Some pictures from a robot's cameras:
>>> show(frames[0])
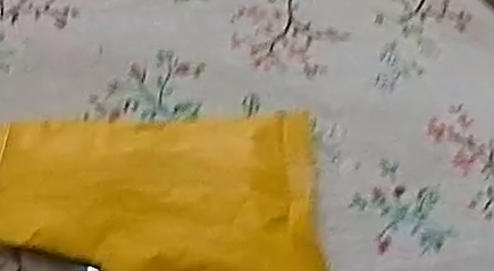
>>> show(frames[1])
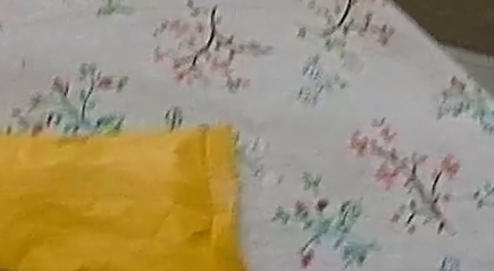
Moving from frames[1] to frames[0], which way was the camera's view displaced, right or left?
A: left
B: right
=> A
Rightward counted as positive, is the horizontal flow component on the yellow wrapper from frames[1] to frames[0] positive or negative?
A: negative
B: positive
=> B
